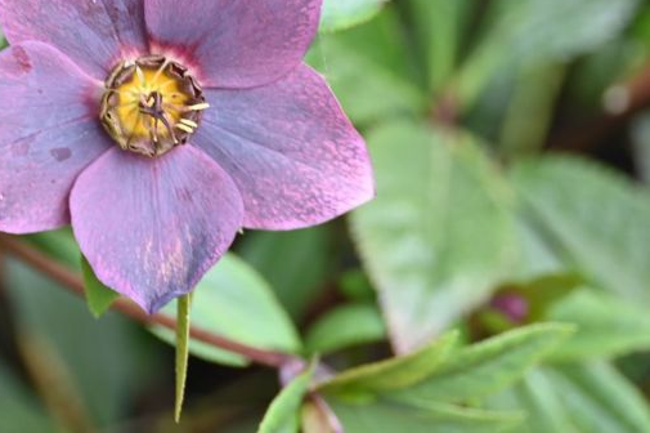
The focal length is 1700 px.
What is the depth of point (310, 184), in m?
0.251
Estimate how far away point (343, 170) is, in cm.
25.0
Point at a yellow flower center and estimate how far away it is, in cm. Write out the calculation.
Position in the image: (151, 105)
Endpoints: (101, 116), (202, 93)
Span in pixels = √((202 − 101)² + (116 − 93)²) = 104 px
Actual span ≈ 1.6 cm
Depth = focal length × actual span / span in pixels = 1700 × 1.6 / 104 = 26.2 cm
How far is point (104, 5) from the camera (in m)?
0.254
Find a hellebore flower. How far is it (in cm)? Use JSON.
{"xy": [146, 89], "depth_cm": 26.0}
